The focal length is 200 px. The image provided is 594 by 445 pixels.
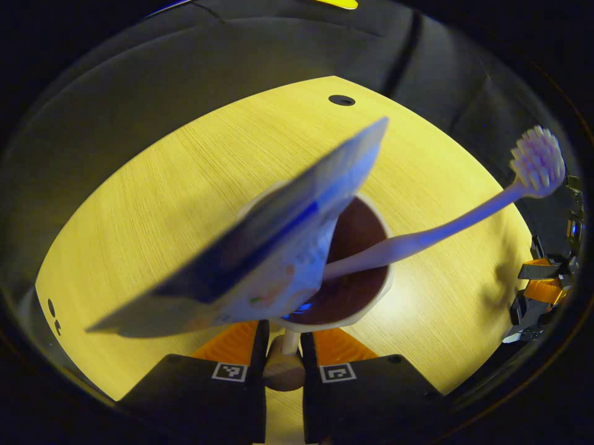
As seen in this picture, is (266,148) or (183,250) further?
(266,148)

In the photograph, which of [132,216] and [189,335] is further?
[132,216]

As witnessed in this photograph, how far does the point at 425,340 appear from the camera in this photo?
163mm

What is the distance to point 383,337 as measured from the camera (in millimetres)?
170

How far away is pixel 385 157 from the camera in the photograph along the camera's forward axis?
0.266m

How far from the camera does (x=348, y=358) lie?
7.1cm

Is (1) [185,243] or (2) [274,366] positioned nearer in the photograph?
(2) [274,366]

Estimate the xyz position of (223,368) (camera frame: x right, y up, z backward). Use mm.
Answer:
(-30, -69, -56)

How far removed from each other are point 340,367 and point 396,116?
0.459 metres

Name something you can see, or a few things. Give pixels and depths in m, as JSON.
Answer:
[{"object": "cup", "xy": [352, 309], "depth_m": 0.077}]

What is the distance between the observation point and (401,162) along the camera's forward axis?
0.266 metres

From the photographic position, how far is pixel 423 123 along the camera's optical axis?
32.3cm

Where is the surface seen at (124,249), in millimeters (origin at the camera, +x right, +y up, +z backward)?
(-226, -39, -185)

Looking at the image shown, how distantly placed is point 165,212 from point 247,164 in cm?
12.8

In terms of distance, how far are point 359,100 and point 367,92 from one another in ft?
0.251

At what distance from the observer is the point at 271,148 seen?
0.846ft

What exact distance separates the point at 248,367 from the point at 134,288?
208mm

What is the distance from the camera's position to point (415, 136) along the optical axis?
0.298 m
